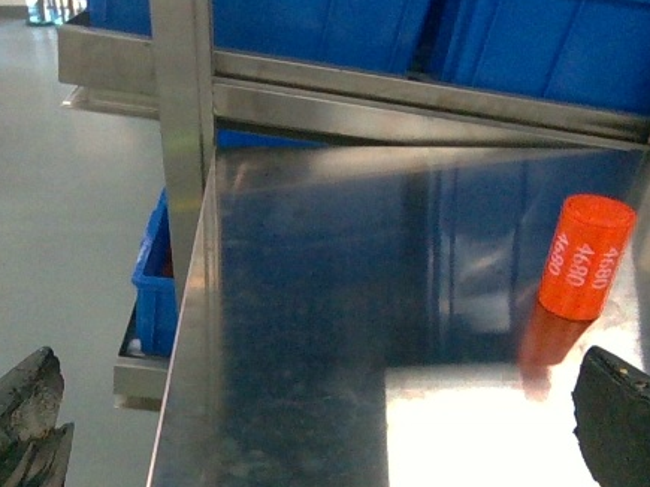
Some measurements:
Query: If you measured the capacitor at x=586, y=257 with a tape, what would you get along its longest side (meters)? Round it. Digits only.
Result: 0.10
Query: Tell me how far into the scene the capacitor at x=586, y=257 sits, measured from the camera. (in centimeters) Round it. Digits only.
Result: 42
